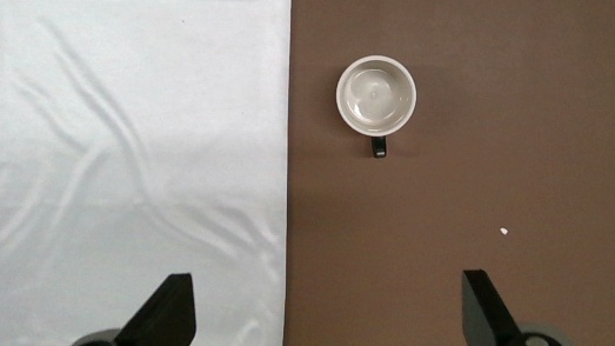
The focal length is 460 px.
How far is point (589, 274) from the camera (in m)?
0.635
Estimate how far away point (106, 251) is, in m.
0.633
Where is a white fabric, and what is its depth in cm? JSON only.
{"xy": [135, 78], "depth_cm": 62.2}
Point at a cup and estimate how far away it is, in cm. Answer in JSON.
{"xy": [375, 93], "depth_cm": 61.9}
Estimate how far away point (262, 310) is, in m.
0.635
